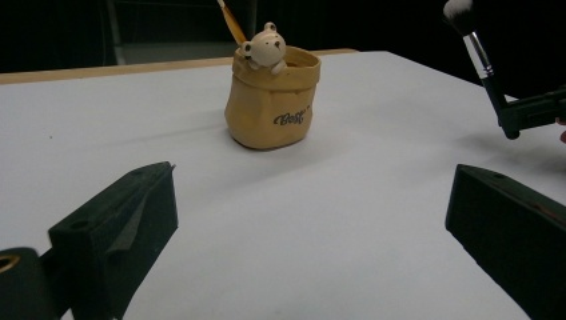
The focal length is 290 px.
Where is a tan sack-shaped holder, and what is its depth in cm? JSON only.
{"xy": [271, 102], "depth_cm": 24.0}
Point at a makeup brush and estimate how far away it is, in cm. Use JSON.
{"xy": [482, 63], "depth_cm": 27.6}
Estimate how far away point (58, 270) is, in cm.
5.5
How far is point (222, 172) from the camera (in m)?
0.236
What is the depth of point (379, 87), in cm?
45.5
